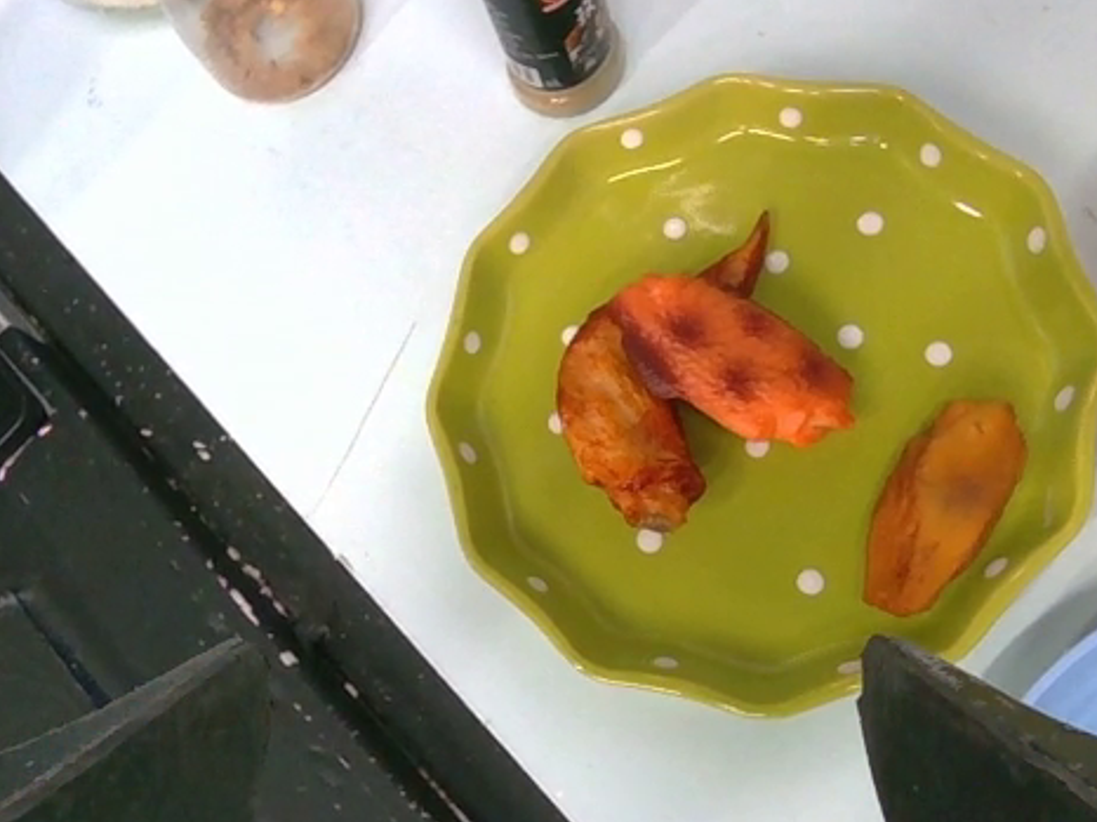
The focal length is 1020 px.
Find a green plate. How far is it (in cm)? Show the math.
Pixel: (921, 272)
Edge pixels: (447, 343), (1094, 444)
Size in the image = √((1094 − 447)² + (444 − 343)²) = 655 px
True size ≈ 18.8 cm
Distance = focal length × true size ÷ size in the image = 1020 × 18.8 ÷ 655 = 29.3 cm
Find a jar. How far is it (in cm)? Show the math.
Pixel: (269, 29)
Edge pixels: (184, 40), (356, 40)
Size in the image = 356 − 184 = 172 px
True size ≈ 5.9 cm
Distance = focal length × true size ÷ size in the image = 1020 × 5.9 ÷ 172 = 35.0 cm
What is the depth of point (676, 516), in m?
0.286
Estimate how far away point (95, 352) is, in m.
0.382
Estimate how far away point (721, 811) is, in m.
0.299
